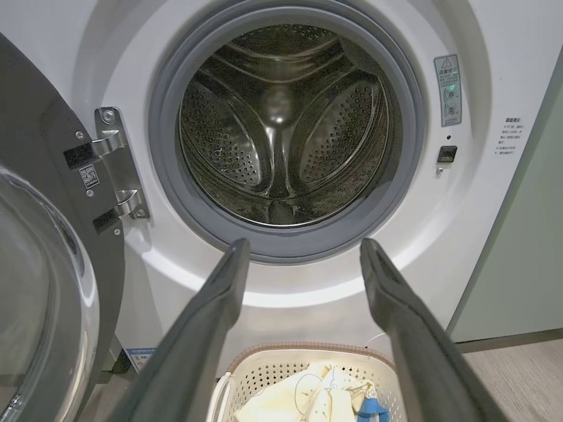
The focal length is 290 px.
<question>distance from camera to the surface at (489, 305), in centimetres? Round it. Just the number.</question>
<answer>48</answer>
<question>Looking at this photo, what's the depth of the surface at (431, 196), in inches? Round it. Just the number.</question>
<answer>15</answer>
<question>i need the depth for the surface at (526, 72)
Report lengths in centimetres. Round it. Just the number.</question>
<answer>28</answer>
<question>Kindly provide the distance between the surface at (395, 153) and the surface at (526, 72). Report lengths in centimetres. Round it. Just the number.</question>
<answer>16</answer>
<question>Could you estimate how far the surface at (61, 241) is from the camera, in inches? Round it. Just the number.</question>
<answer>8</answer>
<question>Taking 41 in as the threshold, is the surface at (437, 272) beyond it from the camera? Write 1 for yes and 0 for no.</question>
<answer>0</answer>
